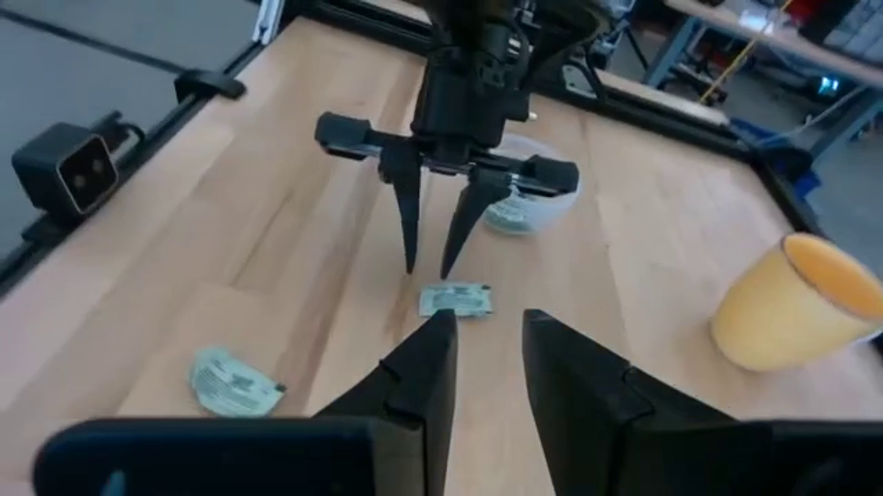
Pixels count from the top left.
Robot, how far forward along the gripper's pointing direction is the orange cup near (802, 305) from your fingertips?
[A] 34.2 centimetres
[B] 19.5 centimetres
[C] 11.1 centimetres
[B]
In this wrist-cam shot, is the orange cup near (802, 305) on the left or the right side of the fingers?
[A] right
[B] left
[A]
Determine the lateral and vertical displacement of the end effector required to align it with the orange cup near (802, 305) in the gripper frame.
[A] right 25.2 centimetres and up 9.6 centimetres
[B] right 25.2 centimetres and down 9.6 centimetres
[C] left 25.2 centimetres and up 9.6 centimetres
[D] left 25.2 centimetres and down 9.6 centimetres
[B]
